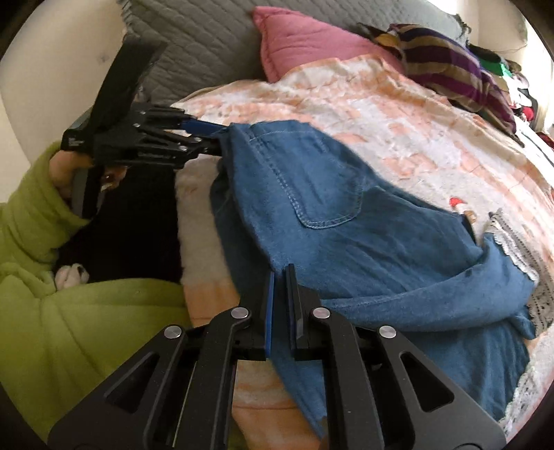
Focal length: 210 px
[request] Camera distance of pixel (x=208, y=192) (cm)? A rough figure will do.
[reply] 24 cm
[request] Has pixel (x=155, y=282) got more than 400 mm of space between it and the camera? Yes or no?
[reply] No
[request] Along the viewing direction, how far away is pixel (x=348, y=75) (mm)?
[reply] 443 mm
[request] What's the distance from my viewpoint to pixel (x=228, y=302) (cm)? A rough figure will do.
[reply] 16 cm
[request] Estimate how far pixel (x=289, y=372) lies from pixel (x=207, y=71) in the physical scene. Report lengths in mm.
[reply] 713 mm
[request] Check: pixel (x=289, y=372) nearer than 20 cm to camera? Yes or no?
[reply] Yes
